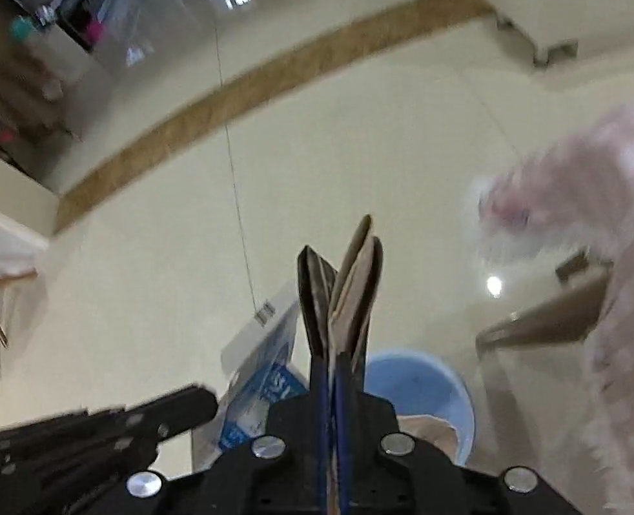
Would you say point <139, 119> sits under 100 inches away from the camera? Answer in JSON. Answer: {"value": true}
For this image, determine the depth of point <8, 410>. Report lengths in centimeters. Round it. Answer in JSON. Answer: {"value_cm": 137}
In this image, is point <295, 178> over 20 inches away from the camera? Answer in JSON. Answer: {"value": true}
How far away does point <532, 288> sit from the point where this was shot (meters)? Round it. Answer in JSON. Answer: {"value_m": 0.78}
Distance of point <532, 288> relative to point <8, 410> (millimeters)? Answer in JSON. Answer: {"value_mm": 2126}
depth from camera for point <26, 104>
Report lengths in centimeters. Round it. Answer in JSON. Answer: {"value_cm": 144}
